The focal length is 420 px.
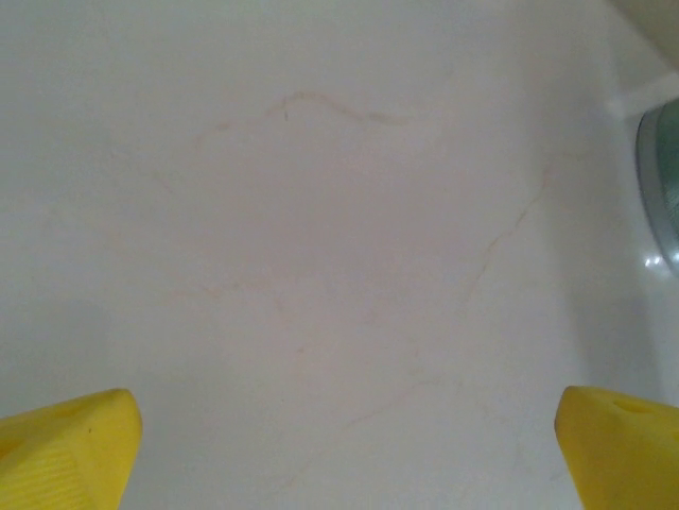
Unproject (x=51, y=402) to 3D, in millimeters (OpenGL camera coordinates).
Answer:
(-97, -50, -139)

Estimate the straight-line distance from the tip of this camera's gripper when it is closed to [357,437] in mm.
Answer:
120

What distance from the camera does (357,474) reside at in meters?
0.197

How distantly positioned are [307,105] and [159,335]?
13.2cm

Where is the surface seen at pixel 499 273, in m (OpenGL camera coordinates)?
(0.107, -0.013, -0.280)

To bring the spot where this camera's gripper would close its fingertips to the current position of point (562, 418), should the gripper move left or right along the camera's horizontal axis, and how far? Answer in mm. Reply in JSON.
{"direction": "right", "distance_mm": 48}

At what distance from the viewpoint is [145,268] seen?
16.2cm

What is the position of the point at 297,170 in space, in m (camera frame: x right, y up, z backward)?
(-0.021, 0.041, -0.206)

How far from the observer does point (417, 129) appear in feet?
0.848

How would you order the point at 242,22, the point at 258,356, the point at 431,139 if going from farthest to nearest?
the point at 431,139 > the point at 242,22 > the point at 258,356

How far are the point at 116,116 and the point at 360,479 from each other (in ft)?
0.632

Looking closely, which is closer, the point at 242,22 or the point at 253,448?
the point at 253,448

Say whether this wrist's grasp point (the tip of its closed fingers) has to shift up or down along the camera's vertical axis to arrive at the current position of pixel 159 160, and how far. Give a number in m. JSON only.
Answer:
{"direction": "up", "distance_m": 0.073}

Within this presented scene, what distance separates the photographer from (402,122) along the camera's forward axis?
25.2 cm

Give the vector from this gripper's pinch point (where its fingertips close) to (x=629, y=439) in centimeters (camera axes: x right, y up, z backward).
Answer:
(4.8, 0.3, 2.3)

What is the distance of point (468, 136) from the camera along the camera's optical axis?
28.4 centimetres

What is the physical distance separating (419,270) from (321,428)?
10.2 centimetres

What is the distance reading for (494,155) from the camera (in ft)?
0.976

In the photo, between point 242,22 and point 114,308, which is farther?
point 242,22

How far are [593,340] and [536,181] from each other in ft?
0.445

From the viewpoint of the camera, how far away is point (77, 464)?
74mm

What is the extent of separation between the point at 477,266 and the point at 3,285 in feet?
0.787

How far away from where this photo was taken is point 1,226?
0.456 feet

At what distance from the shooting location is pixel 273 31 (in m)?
0.212

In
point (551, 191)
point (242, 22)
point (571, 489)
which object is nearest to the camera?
point (242, 22)

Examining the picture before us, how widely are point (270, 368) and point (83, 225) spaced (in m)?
0.093

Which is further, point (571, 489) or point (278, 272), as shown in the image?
point (571, 489)
